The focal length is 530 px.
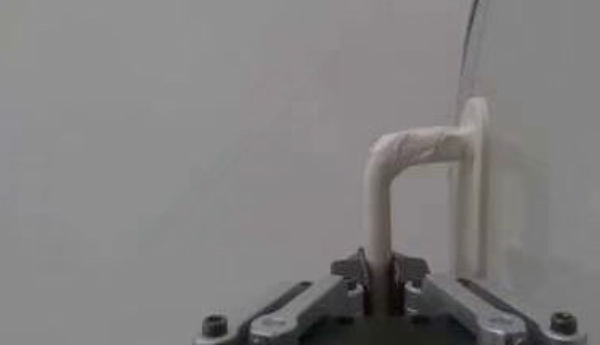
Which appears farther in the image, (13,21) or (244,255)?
(13,21)

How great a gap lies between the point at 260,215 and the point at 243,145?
76 millimetres

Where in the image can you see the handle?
[379, 194]

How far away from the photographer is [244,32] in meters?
0.560

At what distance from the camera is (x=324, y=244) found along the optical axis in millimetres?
544

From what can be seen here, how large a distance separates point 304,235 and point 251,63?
18.8 centimetres

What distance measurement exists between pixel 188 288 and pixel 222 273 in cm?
4.4

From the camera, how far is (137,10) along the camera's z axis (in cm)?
61.6

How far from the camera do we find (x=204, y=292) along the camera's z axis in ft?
1.928

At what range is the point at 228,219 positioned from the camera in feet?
1.883

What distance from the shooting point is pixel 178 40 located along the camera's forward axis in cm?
59.2

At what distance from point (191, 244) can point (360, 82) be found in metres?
0.252

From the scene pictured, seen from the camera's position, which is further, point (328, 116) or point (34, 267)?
point (34, 267)

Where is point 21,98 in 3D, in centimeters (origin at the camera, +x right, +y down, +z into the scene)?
(-34.9, -9.4, 69.1)

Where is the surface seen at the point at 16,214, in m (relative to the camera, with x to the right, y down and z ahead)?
(-0.353, 0.051, 0.695)

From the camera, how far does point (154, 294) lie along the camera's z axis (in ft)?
1.996

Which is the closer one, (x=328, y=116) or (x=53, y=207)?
(x=328, y=116)

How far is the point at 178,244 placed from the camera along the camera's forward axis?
59.4 cm
